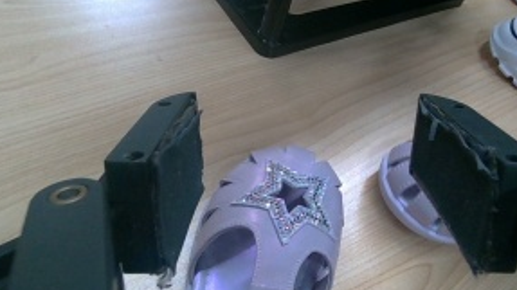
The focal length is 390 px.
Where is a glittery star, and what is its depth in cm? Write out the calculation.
Position in the image: (289, 193)
Edges: (265, 179), (328, 231)
Apparent size = sqrt((328 - 265)^2 + (231 - 179)^2) = 82 px
Physical size ≈ 3.7 cm
Distance = focal length * physical size / apparent size = 390 * 3.7 / 82 = 17.6 cm
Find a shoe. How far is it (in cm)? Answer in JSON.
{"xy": [267, 238], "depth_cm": 15.9}
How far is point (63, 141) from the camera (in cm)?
22.1
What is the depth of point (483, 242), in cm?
8.0
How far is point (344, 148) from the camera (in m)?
0.266
